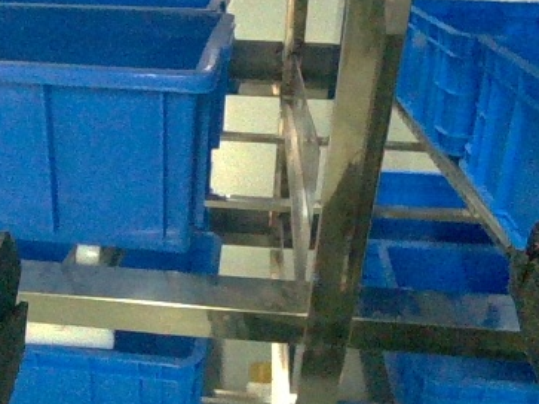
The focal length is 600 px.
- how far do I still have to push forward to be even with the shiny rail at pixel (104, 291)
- 28.7 cm
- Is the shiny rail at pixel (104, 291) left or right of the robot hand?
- left
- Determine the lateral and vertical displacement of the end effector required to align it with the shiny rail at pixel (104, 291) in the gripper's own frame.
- 10.5 cm left; 31.3 cm down
